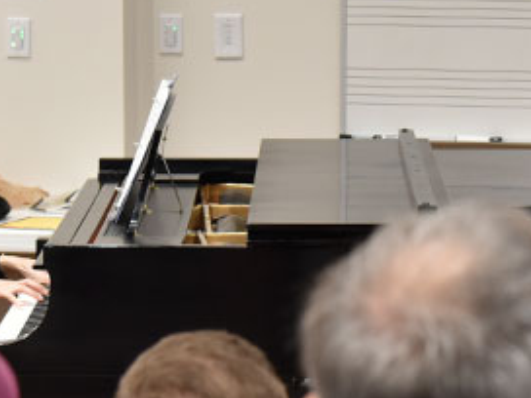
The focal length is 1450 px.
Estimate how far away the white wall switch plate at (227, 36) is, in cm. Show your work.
Opposite edges: (228, 12), (228, 60)
Actual size ≈ 15.2 cm
Size in the image = 60 - 12 = 48 px
Distance = focal length * actual size / size in the image = 1450 * 15.2 / 48 = 459.2 cm
